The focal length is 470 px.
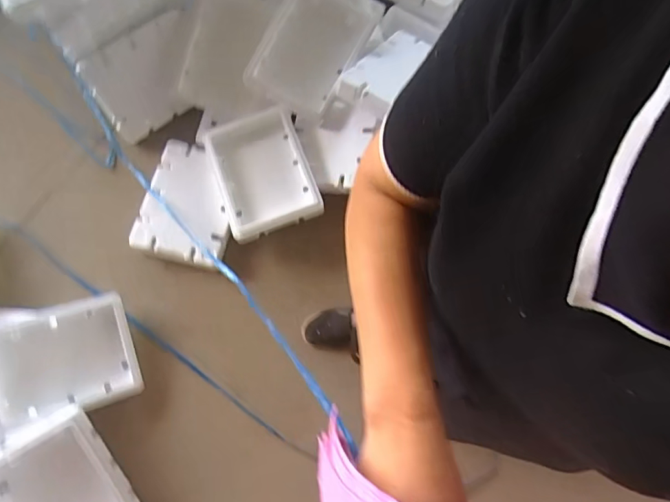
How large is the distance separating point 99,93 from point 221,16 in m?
0.443

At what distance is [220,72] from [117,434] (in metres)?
1.065

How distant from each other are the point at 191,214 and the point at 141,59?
0.505 m

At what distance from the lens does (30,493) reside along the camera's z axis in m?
1.078

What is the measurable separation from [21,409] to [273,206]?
2.640 ft

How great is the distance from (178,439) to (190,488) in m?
0.121

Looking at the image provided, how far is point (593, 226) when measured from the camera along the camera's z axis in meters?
0.247

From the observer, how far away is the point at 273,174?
4.458 ft

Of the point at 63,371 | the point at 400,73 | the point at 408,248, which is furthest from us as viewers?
the point at 400,73

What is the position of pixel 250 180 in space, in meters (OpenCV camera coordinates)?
(-0.247, -0.204, 1.348)

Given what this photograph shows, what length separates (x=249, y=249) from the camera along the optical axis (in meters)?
1.349

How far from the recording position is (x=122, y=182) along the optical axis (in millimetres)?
1396

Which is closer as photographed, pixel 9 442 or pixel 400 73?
pixel 9 442

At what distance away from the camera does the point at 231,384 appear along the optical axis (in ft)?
4.246

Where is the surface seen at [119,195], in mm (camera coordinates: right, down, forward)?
(-651, -168, 1373)

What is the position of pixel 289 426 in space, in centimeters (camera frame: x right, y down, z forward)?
(-12.8, 47.7, 129.3)

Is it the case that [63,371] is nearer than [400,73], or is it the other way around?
[63,371]

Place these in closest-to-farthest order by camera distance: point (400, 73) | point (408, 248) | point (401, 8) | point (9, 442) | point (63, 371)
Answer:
point (408, 248)
point (9, 442)
point (63, 371)
point (400, 73)
point (401, 8)

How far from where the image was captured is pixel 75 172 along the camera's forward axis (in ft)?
4.534

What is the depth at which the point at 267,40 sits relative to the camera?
1.308 metres

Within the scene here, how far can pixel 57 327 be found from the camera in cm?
117.9

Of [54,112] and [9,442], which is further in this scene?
[54,112]

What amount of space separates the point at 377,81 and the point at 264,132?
0.354 m
